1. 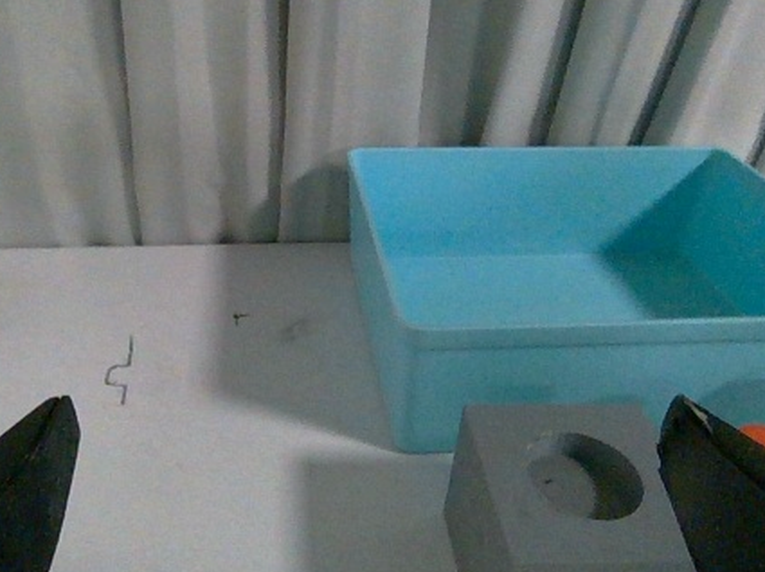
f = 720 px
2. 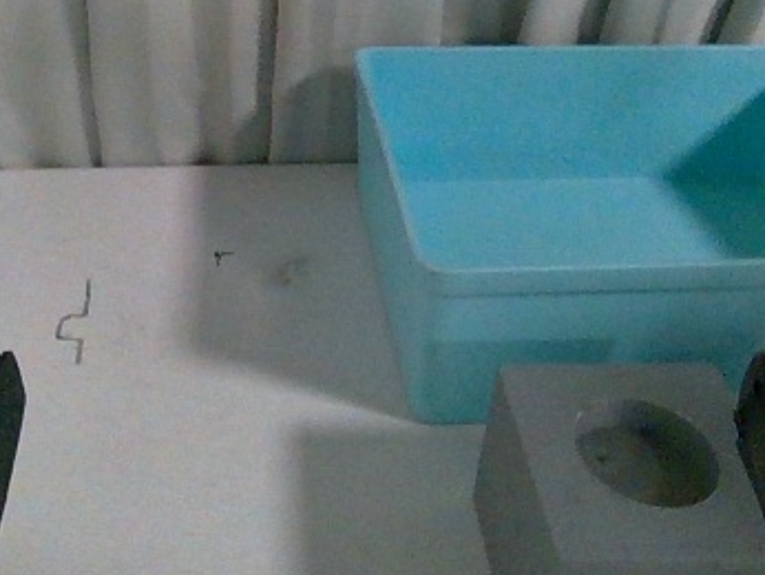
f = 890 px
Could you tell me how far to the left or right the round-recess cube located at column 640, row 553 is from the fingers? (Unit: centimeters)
10.4 cm right

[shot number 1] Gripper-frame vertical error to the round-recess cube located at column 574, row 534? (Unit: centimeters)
17.1 cm down

